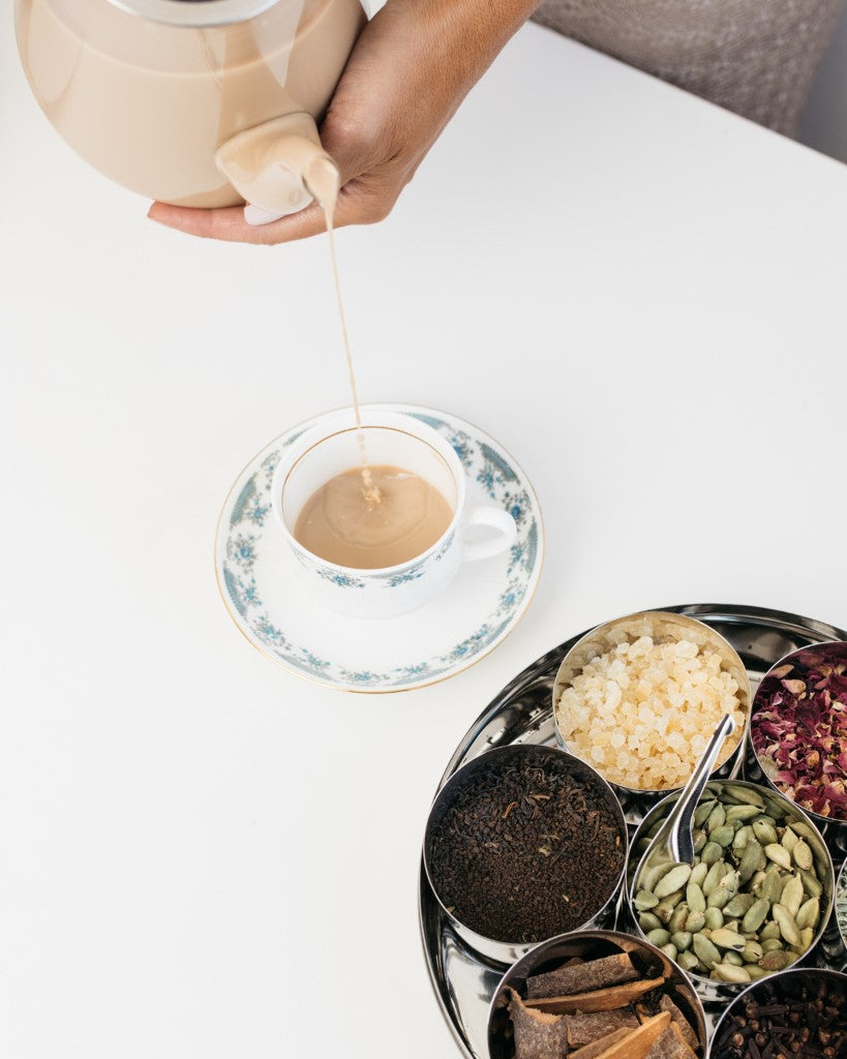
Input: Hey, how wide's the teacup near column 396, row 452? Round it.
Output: Maybe 9 centimetres.
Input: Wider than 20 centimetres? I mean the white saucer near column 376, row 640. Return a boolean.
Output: false
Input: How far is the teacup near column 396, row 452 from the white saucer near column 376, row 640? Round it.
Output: They're about 9 centimetres apart.
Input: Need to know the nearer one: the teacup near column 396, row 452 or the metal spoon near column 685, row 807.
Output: I'd say the metal spoon.
